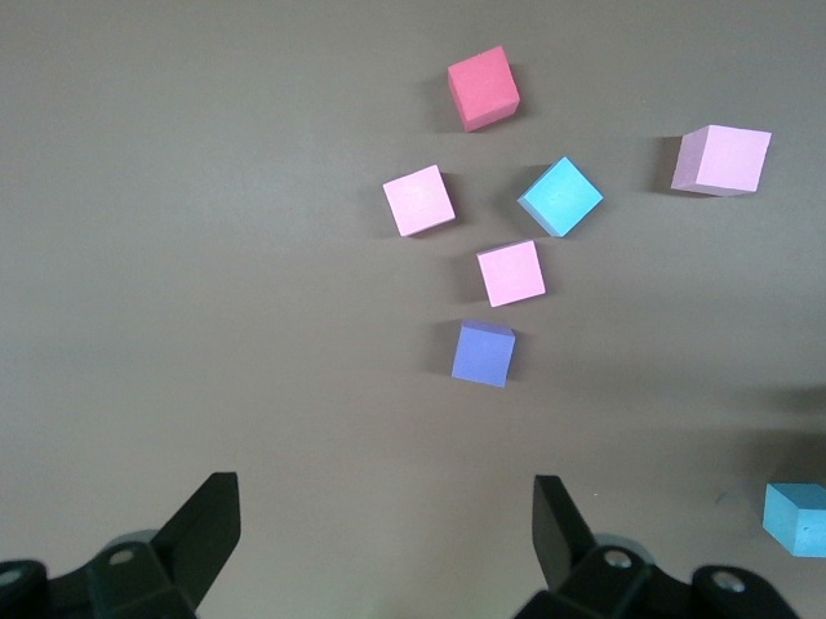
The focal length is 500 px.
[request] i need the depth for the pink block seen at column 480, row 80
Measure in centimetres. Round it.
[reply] 52
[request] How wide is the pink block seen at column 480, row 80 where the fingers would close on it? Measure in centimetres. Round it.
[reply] 6
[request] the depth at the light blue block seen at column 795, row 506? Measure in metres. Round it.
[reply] 0.58
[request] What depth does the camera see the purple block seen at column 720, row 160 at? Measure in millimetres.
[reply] 514
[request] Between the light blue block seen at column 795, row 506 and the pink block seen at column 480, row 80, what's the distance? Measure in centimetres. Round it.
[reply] 60
